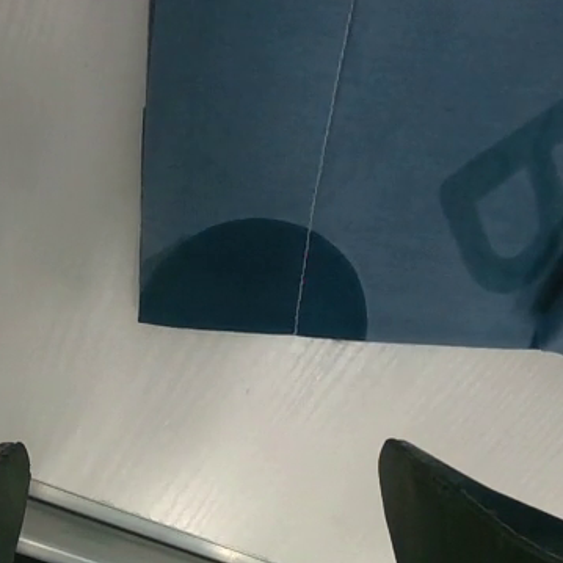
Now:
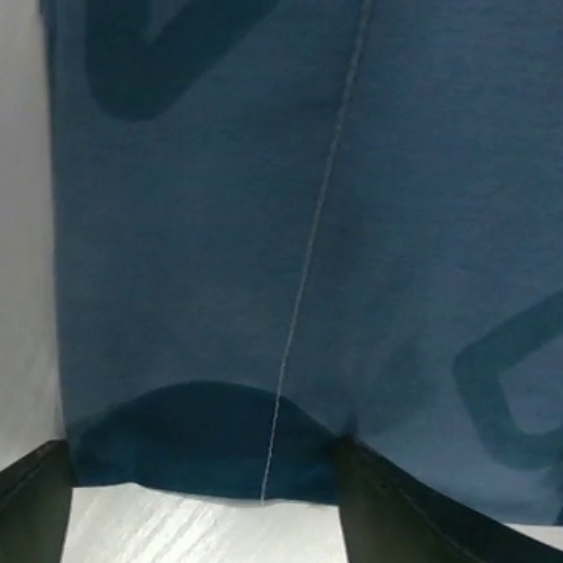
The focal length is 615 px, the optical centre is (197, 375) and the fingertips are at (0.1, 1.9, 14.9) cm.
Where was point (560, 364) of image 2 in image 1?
[521, 195]
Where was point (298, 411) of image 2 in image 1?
[325, 243]
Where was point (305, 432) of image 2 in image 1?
[329, 264]
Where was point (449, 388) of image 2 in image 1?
[437, 213]
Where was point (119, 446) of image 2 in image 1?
[181, 282]
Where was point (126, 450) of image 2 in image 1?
[184, 291]
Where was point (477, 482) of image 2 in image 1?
[468, 312]
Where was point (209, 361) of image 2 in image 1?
[256, 199]
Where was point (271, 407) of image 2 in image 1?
[303, 241]
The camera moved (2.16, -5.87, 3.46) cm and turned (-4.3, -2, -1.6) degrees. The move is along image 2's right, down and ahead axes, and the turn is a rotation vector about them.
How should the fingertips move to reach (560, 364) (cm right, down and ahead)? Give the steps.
In image 1: (521, 195)
Lens distortion: small
With the camera's turn undone = (521, 195) rotated by (4.3, 2, 1.6) degrees = (563, 149)
Parallax in y = 149 − 364 = -215 px
Pixels from centre = 149 − 375 = -226 px
Depth = (focal length × move down − pixels from centre × move ahead) / parallax = (615 × (-5.87) − (-226) × 3.46) / (-215) = (-3610.05 − (-781.96)) / (-215) = -2828.09 / (-215) = 13.2 cm
Right of the camera = (x − centre x) × depth / focal length = (560 − 197) × 13.2 / 615 = 7.8 cm
Down from the camera = (y − centre y) × depth / focal length = (364 − 375) × 13.2 / 615 = -0.2 cm
From the fingertips = (right, down, depth) − fingertips = (7.8, -0.2, 13.2) − (0.1, 1.9, 14.9) = (7.7, -2.1, -1.7) cm
Would closing now pinch that exact spot? no
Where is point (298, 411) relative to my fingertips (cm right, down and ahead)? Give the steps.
In image 1: (325, 243)
Lens distortion: small
With the camera's turn undone = (325, 243) rotated by (4.3, 2, 1.6) degrees = (355, 197)
Parallax in y = 197 − 411 = -214 px
Pixels from centre = 197 − 375 = -178 px
Depth = (focal length × move down − pixels from centre × move ahead) / parallax = (615 × (-5.87) − (-178) × 3.46) / (-214) = (-3610.05 − (-615.88)) / (-214) = -2994.17 / (-214) = 14.0 cm
Right of the camera = (x − centre x) × depth / focal length = (298 − 197) × 14.0 / 615 = 2.3 cm
Down from the camera = (y − centre y) × depth / focal length = (411 − 375) × 14.0 / 615 = 0.8 cm
From the fingertips = (right, down, depth) − fingertips = (2.3, 0.8, 14.0) − (0.1, 1.9, 14.9) = (2.2, -1.1, -0.9) cm
Would closing now pinch that exact spot? maybe
